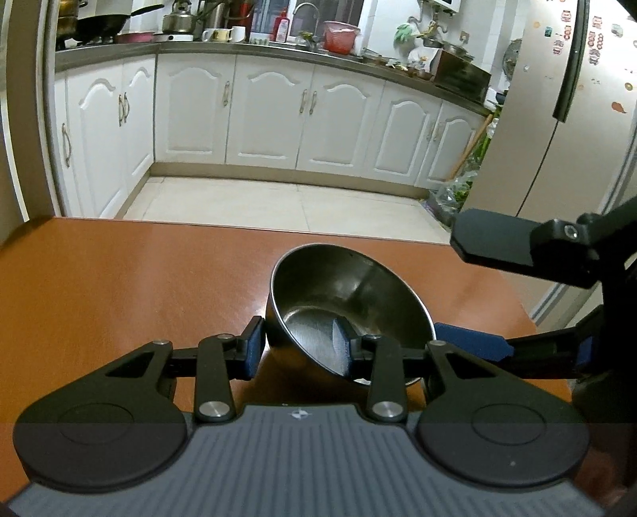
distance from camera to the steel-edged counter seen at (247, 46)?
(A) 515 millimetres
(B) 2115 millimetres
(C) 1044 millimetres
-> C
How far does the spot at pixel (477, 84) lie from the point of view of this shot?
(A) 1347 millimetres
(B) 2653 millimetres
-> A
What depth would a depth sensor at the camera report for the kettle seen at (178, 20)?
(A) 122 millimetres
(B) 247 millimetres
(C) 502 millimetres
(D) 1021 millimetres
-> D
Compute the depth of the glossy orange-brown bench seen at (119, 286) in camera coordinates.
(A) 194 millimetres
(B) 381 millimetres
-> A
